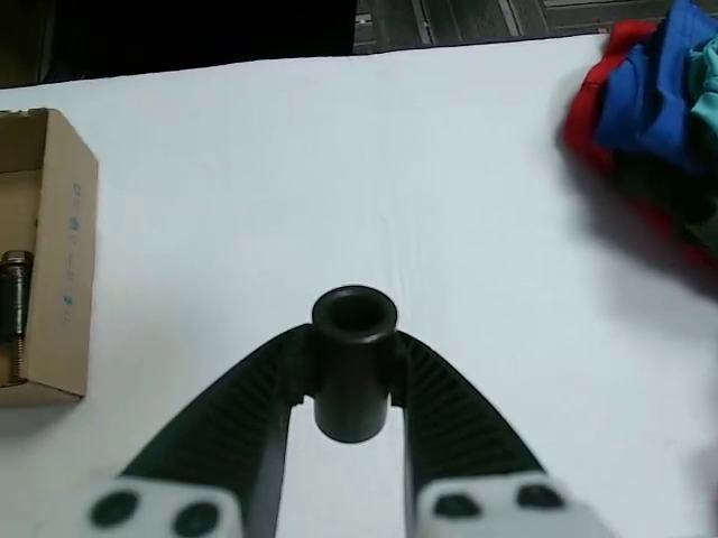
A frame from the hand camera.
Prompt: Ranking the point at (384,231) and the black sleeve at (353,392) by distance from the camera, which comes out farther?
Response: the point at (384,231)

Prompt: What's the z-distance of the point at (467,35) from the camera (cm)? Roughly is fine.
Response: 136 cm

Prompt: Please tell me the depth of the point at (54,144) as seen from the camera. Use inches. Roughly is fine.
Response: 11 in

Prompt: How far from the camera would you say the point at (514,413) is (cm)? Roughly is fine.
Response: 27 cm

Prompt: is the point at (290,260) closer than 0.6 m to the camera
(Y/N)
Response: Y

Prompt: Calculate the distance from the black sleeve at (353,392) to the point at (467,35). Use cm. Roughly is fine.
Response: 144 cm

